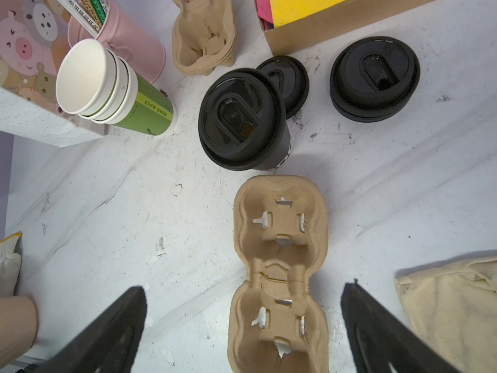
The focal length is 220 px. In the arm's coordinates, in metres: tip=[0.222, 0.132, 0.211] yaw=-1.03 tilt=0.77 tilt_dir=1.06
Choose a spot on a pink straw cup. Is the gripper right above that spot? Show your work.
Pink straw cup: at (121, 36)
Where the gripper would land: (306, 244)
Error right in the picture ≈ -0.243 m
Error up in the picture ≈ 0.280 m
Picture right, in the arm's axes = (cos(yaw), sin(yaw)) = (cos(-1.03), sin(-1.03)) = (0.515, -0.857)
Picture up, in the arm's axes = (-sin(yaw), cos(yaw)) = (0.857, 0.515)
Move = error right × picture right + error up × picture up = -0.243 × (0.515, -0.857) + 0.280 × (0.857, 0.515) = (0.115, 0.352) m
Goal = tip + move = (0.222, 0.132) + (0.115, 0.352) = (0.337, 0.484) m
Distance to move = √(0.115² + 0.352²) = 0.370 m
Lined up (within 0.02 m)? 0.370 ≥ 0.02, so no
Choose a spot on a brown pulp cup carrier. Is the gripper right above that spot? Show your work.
Brown pulp cup carrier: at (204, 26)
Where the gripper would land: (306, 244)
Error right in the picture ≈ -0.136 m
Error up in the picture ≈ 0.303 m
Picture right, in the arm's axes = (cos(yaw), sin(yaw)) = (cos(-1.03), sin(-1.03)) = (0.515, -0.857)
Picture up, in the arm's axes = (-sin(yaw), cos(yaw)) = (0.857, 0.515)
Move = error right × picture right + error up × picture up = -0.136 × (0.515, -0.857) + 0.303 × (0.857, 0.515) = (0.190, 0.273) m
Goal = tip + move = (0.222, 0.132) + (0.190, 0.273) = (0.412, 0.405) m
Distance to move = √(0.190² + 0.273²) = 0.333 m
Lined up (within 0.02 m)? 0.333 ≥ 0.02, so no
